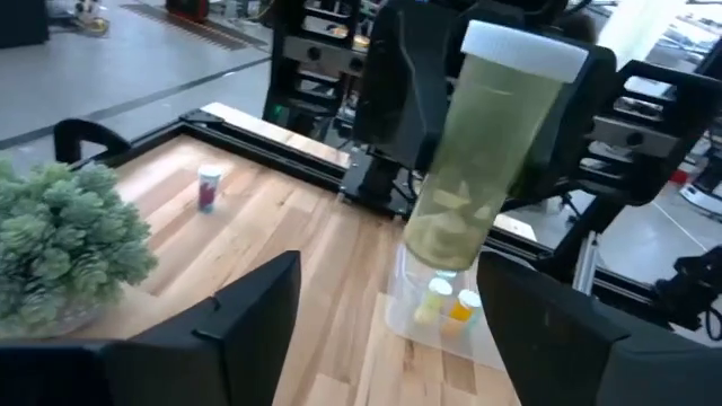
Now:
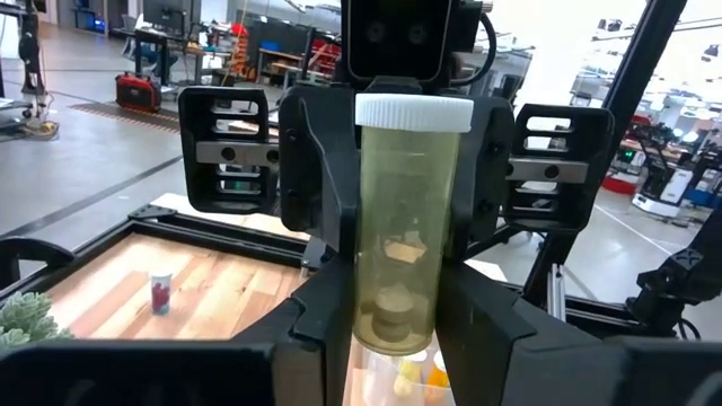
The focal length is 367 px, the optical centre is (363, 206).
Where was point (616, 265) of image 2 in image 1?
[645, 252]
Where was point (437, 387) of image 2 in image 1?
[455, 320]
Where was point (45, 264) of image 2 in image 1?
[106, 148]
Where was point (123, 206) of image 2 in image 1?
[166, 114]
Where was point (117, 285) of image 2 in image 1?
[167, 179]
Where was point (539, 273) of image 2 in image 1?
[573, 239]
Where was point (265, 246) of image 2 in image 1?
[306, 167]
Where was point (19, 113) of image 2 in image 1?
[73, 5]
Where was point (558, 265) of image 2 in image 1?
[597, 233]
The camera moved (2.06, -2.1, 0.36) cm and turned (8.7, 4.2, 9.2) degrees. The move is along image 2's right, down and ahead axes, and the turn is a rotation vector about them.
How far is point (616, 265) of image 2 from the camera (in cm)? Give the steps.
In image 1: (645, 252)
Lens distortion: small
With the camera's turn undone = (645, 252) rotated by (-8.7, -4.2, -9.2) degrees = (618, 263)
Shift in x = 618 - 616 = 2 px, too small to triangulate
Estimated depth ≈ 322.6 cm
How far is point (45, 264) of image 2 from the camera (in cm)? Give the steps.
In image 1: (106, 148)
Lens distortion: small
With the camera's turn undone = (106, 148) rotated by (-8.7, -4.2, -9.2) degrees = (63, 248)
Shift in x = 63 - 45 = 18 px
Pixels from centre = 63 - 363 = -300 px
Depth = (focal length × move right - pixels from centre × move ahead) / shift = (367 × 2.06 - (-300) × 0.36) / 18 = (756.02 - (-108)) / 18 = 864.02 / 18 = 48.0 cm
